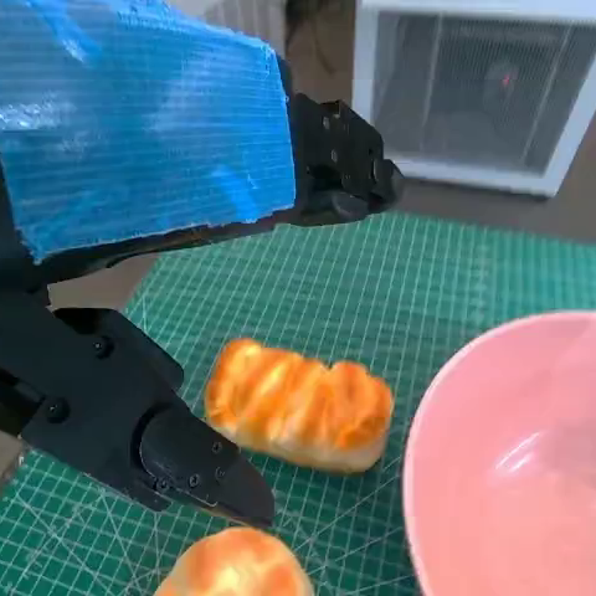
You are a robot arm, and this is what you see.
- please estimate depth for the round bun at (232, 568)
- Around 21.6 centimetres
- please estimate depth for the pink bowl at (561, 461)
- Around 27.2 centimetres
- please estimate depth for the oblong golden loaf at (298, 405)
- Around 27.2 centimetres
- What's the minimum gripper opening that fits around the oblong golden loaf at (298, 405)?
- Around 6.0 centimetres
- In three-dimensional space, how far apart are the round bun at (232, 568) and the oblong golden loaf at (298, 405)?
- Around 8.8 centimetres
